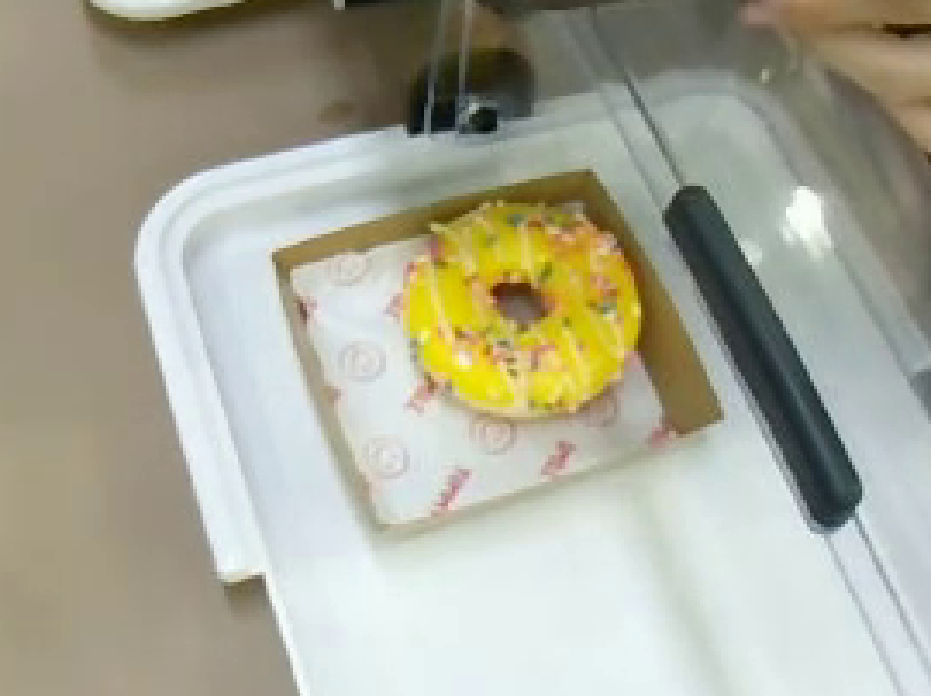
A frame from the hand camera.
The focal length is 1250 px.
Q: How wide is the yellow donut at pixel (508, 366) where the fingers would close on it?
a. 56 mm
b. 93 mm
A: b
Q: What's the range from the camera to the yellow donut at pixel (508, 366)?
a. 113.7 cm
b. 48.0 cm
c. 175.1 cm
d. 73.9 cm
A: b
